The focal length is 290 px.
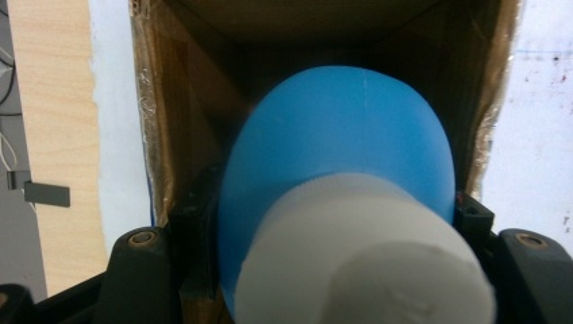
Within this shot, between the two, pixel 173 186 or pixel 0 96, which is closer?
pixel 173 186

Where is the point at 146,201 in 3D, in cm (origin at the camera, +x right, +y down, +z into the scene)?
(-13.0, 3.6, 27.1)

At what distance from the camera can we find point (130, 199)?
271mm

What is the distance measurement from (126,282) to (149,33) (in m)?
0.062

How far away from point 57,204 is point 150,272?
0.303 metres

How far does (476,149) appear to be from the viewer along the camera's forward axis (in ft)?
0.274

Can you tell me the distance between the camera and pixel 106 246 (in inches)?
11.56

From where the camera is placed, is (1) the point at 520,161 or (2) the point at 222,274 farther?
(1) the point at 520,161

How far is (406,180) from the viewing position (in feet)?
0.257

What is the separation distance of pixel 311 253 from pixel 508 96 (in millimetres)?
260

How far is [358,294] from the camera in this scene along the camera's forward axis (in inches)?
2.03

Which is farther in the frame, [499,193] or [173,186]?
[499,193]

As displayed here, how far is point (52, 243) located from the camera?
11.93 inches

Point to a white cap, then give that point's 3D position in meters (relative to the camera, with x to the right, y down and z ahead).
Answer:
(358, 263), at (0.013, 0.018, 0.053)

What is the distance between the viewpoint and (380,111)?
0.265 ft

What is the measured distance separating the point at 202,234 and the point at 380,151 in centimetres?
5.3

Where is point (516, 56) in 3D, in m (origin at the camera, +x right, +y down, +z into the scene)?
(0.180, -0.084, 0.228)

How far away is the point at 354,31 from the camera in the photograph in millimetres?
162
